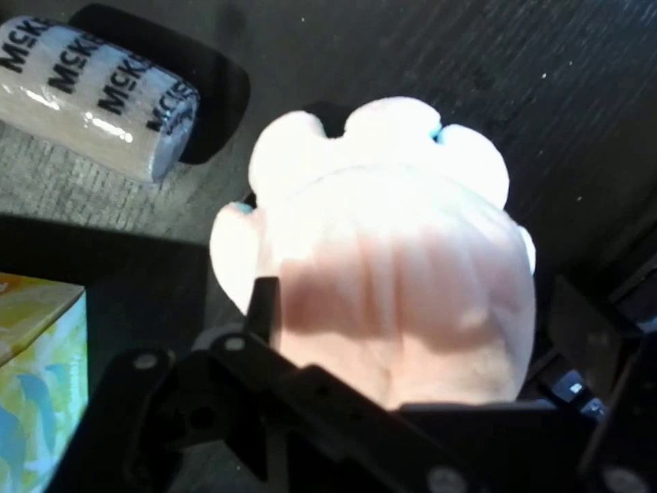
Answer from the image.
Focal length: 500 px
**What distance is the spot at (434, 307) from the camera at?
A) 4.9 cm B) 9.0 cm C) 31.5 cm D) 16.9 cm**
D) 16.9 cm

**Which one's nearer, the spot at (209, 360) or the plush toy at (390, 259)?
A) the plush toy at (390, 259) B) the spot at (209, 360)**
B) the spot at (209, 360)

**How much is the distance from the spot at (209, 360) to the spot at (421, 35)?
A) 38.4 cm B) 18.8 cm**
B) 18.8 cm

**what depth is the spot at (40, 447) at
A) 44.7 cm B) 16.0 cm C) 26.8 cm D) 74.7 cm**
C) 26.8 cm

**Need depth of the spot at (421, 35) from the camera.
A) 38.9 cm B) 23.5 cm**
B) 23.5 cm

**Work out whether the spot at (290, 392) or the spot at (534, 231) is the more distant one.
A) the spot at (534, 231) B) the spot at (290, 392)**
A) the spot at (534, 231)

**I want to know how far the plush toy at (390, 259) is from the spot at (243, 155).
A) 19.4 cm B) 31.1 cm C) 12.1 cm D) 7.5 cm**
C) 12.1 cm

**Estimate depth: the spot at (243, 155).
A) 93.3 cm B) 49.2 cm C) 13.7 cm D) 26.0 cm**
D) 26.0 cm

